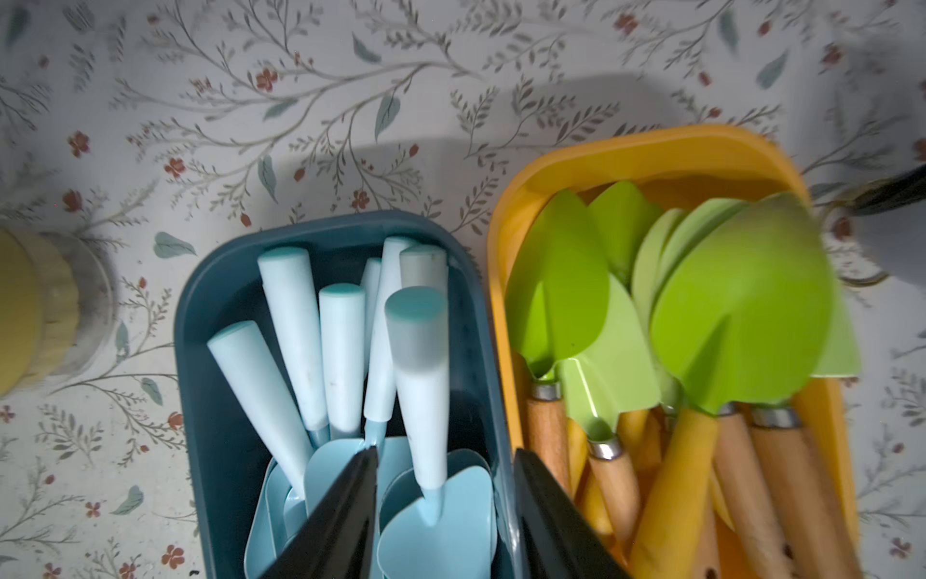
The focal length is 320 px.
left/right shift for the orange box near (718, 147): 14 cm to the right
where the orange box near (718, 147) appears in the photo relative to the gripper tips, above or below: above
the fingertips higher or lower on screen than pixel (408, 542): higher
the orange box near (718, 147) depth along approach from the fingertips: 12 cm
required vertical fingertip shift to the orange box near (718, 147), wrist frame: 7 cm up
